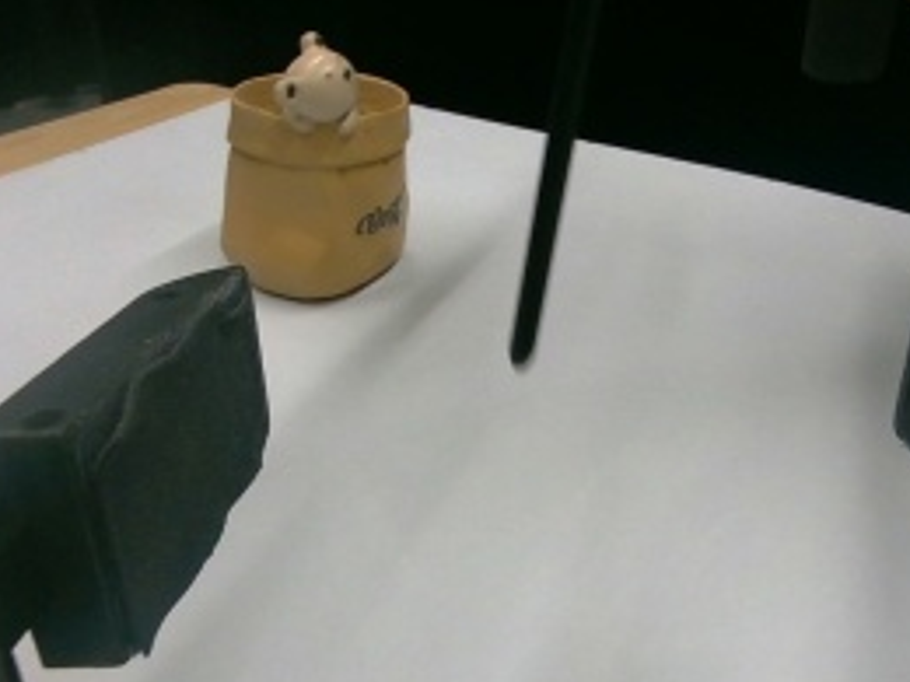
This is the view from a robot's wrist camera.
The camera is separated from the small tan pot by 30.2 centimeters.
The longest side of the small tan pot is approximately 10.2 centimeters.
The true width of the small tan pot is 7.1 centimeters.
